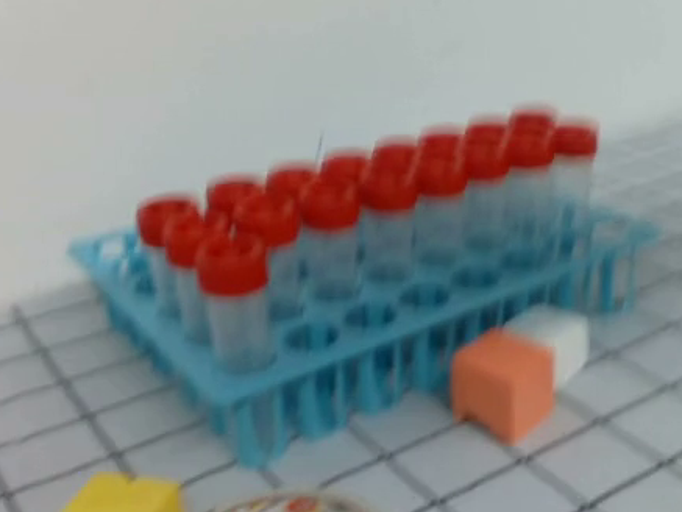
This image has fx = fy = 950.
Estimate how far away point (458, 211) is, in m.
0.50
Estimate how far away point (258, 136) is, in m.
0.67
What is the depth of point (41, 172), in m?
0.58
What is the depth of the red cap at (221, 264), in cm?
37.5
